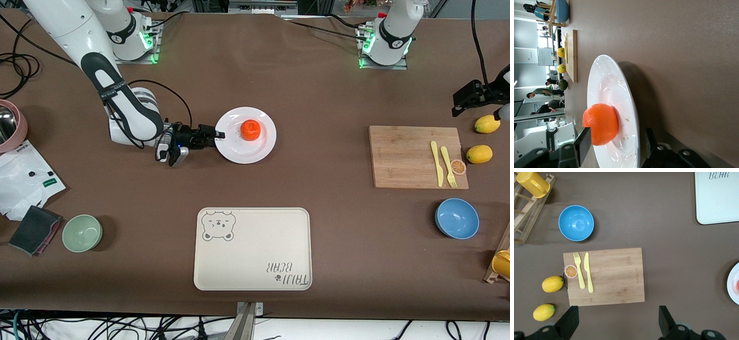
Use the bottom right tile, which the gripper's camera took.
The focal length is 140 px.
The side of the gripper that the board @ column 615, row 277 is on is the left.
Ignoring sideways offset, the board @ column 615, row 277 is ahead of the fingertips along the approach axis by 41.0 cm.
